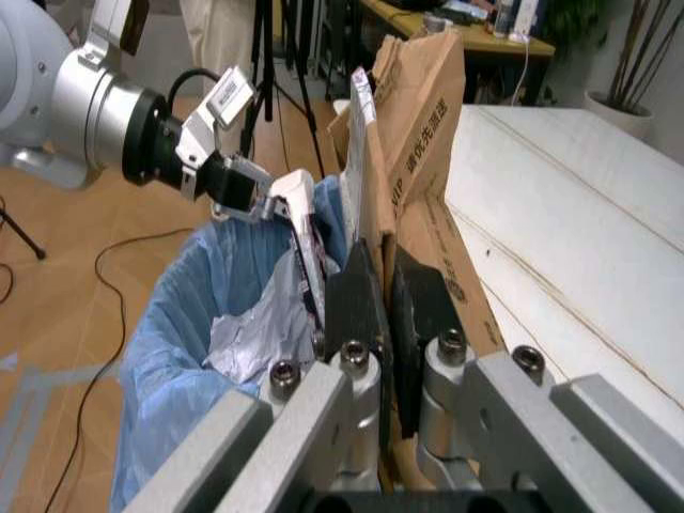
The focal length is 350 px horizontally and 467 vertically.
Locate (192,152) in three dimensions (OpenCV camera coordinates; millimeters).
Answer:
(-127, -69, 298)

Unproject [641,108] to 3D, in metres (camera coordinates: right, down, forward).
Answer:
(1.872, -0.700, 2.129)

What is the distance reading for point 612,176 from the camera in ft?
2.371

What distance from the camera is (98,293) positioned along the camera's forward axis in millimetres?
1374

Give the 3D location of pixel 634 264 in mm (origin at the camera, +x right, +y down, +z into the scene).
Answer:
(443, 6, 516)

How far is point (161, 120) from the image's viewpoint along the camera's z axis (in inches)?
11.81

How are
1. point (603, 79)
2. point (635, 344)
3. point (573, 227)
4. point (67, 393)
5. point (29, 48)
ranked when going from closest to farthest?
point (29, 48)
point (635, 344)
point (573, 227)
point (67, 393)
point (603, 79)

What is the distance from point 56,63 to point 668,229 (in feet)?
2.850

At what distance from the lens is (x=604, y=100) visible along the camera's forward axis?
227.2 centimetres

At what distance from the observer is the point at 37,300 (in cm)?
131.0

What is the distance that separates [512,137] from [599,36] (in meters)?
2.472

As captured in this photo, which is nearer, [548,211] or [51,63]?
[51,63]

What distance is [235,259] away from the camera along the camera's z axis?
0.331m

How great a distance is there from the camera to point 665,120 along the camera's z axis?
214.5cm

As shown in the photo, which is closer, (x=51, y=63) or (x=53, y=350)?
(x=51, y=63)

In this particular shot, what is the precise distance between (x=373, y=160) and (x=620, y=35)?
3.161 meters

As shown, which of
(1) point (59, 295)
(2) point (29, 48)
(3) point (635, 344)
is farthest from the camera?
(1) point (59, 295)

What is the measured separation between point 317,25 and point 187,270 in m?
3.150

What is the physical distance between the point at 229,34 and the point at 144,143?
101.3cm

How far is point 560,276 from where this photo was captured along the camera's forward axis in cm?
47.7

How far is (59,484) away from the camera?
3.093 ft

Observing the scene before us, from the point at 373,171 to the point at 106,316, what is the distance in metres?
1.497
